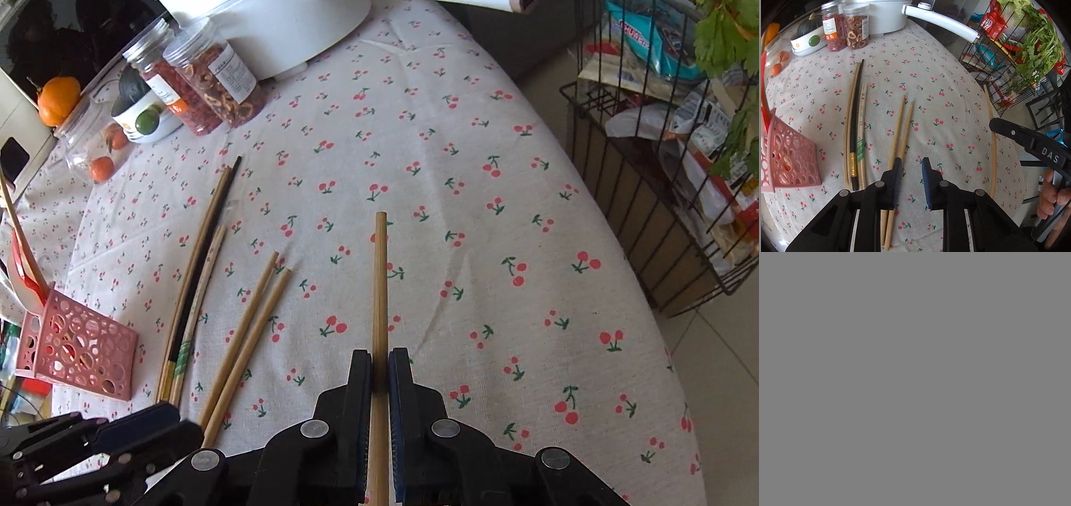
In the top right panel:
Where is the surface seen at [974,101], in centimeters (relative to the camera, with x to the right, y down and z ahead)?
(13.7, -6.5, 23.3)

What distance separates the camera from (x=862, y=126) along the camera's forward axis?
16.4 cm

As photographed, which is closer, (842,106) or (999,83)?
(842,106)

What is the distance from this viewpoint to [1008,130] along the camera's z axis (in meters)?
0.123

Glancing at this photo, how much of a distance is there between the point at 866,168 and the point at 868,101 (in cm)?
10.6

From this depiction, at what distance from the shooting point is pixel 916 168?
0.163 meters

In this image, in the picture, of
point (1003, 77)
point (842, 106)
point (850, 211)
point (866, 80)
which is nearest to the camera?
point (850, 211)

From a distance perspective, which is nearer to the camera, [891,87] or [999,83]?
[891,87]

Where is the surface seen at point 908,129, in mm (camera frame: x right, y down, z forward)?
(-6, -2, 178)

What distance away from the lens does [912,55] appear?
9.81 inches

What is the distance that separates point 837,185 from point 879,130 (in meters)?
0.103

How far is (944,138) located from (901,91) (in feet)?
0.360

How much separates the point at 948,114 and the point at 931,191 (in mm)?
163

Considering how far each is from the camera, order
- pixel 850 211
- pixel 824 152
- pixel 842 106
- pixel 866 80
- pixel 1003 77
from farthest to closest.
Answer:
1. pixel 1003 77
2. pixel 866 80
3. pixel 842 106
4. pixel 824 152
5. pixel 850 211

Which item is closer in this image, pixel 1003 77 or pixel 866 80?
pixel 866 80

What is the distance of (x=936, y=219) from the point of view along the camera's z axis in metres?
0.138

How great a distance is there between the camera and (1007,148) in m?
0.206

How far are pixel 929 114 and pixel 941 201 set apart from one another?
156mm

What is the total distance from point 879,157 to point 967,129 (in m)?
0.159

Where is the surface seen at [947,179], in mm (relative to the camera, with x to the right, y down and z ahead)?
(53, 74, 165)

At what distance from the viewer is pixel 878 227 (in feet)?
0.147

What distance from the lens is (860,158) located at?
5.85 inches

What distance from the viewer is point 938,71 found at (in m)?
0.247
